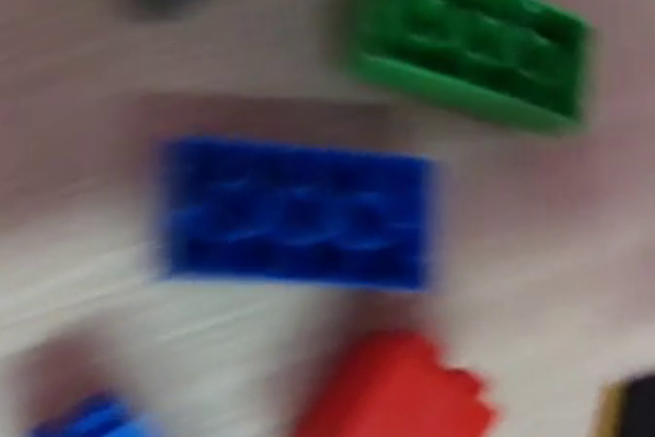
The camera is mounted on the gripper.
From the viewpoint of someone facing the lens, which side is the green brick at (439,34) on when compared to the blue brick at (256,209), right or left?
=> Left
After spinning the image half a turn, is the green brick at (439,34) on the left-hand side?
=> Yes
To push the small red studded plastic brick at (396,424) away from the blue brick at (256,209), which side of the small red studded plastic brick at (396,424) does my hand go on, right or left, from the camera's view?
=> Left
